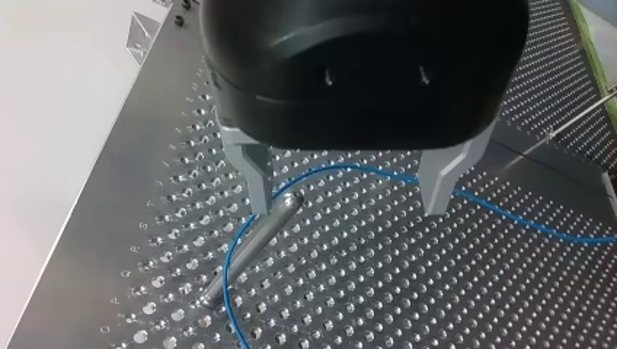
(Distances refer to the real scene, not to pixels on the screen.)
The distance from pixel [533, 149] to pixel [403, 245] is 34.0cm.
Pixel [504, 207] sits 56.2cm from the camera.
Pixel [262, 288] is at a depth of 36.0cm.
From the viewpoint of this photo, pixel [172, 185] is 37.0cm away.
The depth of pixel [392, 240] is 44.9cm.
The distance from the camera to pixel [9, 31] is 37.7cm.
